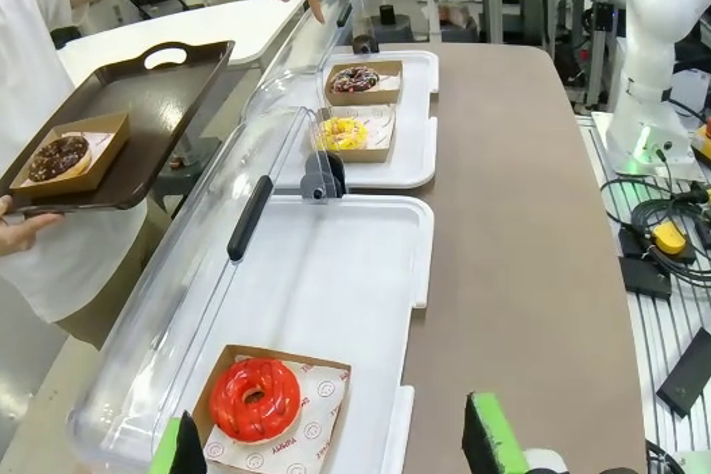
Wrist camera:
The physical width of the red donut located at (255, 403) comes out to 90 millimetres.
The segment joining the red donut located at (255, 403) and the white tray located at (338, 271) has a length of 208 millimetres.
